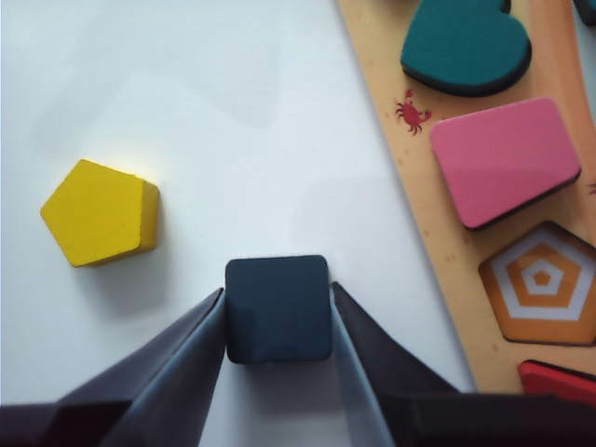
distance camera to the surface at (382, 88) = 14.2 centimetres.
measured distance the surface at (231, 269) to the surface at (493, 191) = 7.8 centimetres.
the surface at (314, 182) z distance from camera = 14.5 centimetres.
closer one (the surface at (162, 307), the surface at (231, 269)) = The surface at (231, 269).
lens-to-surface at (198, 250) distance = 14.8 centimetres.
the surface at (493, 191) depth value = 12.3 centimetres.
